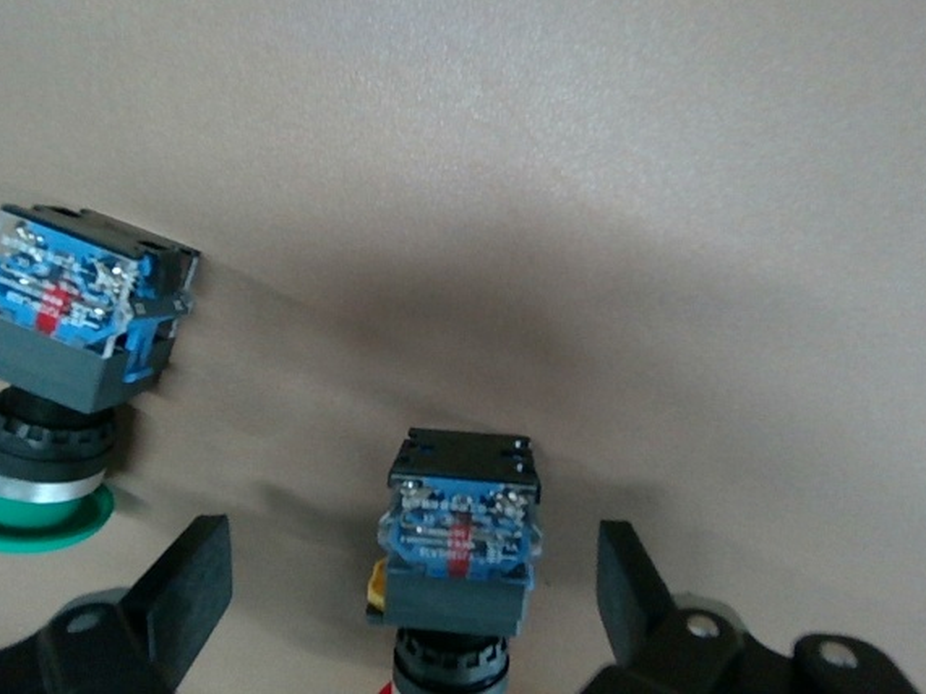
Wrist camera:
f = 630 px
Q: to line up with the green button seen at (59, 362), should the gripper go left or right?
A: left
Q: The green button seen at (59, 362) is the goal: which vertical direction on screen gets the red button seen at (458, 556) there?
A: up
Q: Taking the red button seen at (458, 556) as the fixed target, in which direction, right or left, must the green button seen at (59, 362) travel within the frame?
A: right
